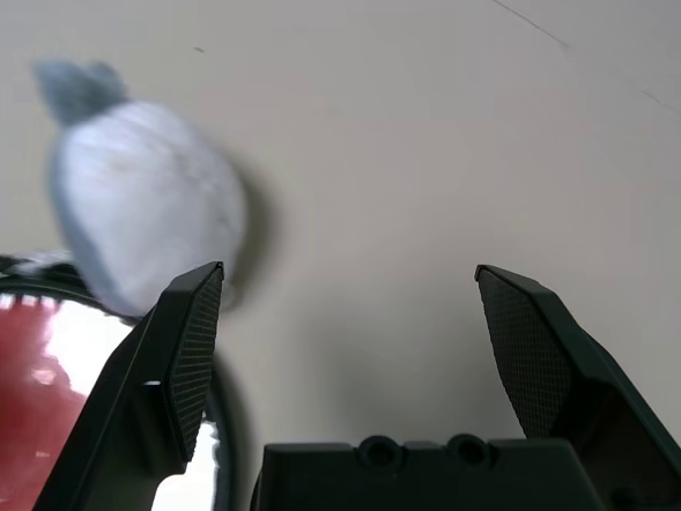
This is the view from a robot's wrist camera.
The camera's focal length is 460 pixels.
Of point 91,417 and point 253,436, the shallower in depth is point 91,417.
The z-distance from the camera to point 121,474 is 7.1 centimetres.
Of point 601,405 and point 468,283, the one farther from the camera is point 468,283.
